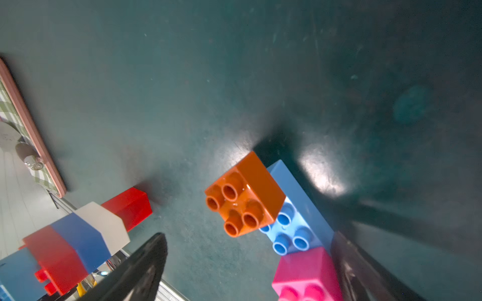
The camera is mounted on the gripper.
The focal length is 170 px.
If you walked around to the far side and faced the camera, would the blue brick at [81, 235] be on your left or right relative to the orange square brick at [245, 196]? Right
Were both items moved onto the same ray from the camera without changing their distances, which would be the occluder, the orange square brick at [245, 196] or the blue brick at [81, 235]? The orange square brick
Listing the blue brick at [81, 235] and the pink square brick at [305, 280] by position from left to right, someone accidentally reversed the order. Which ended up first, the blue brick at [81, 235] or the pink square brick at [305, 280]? The pink square brick
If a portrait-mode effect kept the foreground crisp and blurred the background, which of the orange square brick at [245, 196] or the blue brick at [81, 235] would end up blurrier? The blue brick
